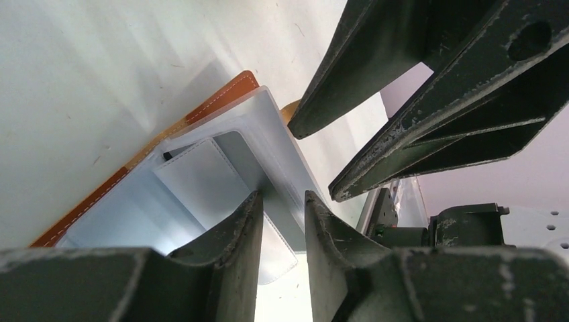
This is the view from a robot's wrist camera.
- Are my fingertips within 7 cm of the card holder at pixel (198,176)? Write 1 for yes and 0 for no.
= 1
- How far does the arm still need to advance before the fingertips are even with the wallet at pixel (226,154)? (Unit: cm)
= 1.3
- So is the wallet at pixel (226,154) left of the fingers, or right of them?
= left
